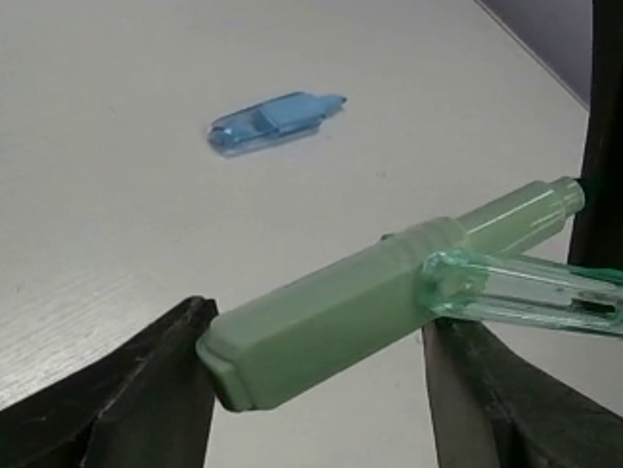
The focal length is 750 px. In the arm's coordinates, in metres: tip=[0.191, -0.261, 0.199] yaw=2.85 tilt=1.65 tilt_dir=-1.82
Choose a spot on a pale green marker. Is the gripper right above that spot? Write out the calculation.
Pale green marker: at (317, 325)
Where the gripper would land: (321, 311)
Error right in the image ≈ -0.009 m
Error up in the image ≈ -0.021 m
Image right, in the arm's axes = (cos(yaw), sin(yaw)) = (cos(2.85), sin(2.85)) = (-0.958, 0.287)
Image up, in the arm's axes = (-sin(yaw), cos(yaw)) = (-0.287, -0.958)
Move = error right × image right + error up × image up = -0.009 × (-0.958, 0.287) + (-0.021) × (-0.287, -0.958) = (0.015, 0.018) m
Target = tip + move = (0.191, -0.261) + (0.015, 0.018) = (0.206, -0.243) m
Distance to move = √(0.015² + 0.018²) = 0.023 m
Lined up (within 0.02 m)? 0.023 ≥ 0.02, so no
